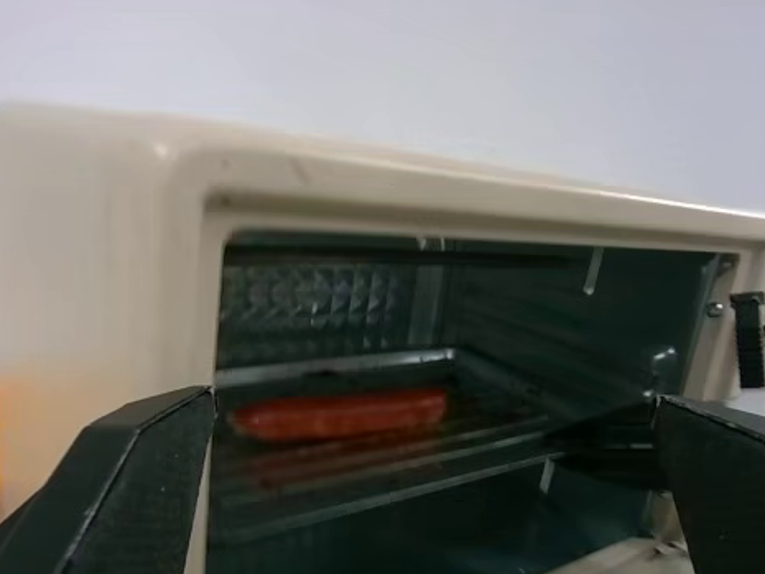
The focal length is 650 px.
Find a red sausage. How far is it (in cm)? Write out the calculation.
Position in the image: (336, 413)
Endpoints: (231, 424), (446, 409)
Size in the image = √((446 − 231)² + (424 − 409)²) = 216 px
True size ≈ 12.6 cm
Distance = focal length × true size / size in the image = 650 × 12.6 / 216 = 37.9 cm
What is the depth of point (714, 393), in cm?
31.6
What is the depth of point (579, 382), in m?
0.394
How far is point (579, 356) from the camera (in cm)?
39.2
